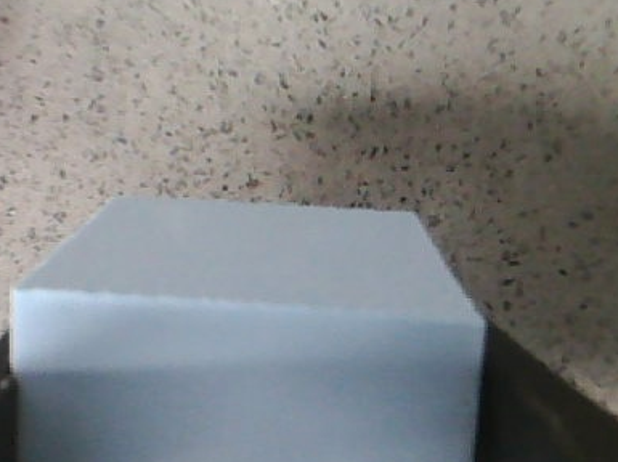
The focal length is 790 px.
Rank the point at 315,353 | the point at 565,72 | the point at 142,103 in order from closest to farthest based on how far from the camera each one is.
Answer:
the point at 315,353, the point at 565,72, the point at 142,103

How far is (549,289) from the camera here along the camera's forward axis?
0.210 m

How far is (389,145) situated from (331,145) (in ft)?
0.051

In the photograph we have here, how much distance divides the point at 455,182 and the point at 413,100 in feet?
0.079

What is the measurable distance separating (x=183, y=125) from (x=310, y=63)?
1.60 inches

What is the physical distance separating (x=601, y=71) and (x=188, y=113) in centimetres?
10.9

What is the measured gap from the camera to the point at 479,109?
0.210 metres

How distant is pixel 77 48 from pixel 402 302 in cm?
16.1

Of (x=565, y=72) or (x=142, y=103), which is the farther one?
(x=142, y=103)

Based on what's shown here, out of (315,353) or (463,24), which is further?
(463,24)

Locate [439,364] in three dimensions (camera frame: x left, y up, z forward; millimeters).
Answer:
(-16, -16, 103)

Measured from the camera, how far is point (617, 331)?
20.8 cm

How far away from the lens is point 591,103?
0.205 meters

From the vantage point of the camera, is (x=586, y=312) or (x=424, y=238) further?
(x=586, y=312)

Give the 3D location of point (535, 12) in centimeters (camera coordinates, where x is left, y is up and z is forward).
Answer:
(-5.8, 5.7, 20.6)

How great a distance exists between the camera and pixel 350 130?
215mm

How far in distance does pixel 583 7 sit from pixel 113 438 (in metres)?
0.161

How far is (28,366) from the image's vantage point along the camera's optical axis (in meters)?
0.095

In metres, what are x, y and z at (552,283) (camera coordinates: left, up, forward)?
(-0.061, -0.013, 0.210)

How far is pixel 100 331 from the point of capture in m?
0.102

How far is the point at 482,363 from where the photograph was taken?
97 mm

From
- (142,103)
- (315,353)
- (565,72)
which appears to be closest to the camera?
(315,353)

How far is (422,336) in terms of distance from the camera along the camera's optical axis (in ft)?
0.336
